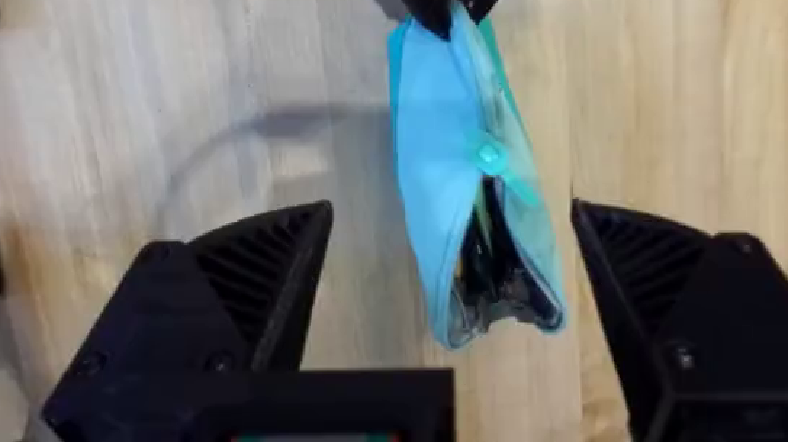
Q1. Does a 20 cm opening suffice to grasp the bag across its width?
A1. Yes.

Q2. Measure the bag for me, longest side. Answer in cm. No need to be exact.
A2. 20 cm.

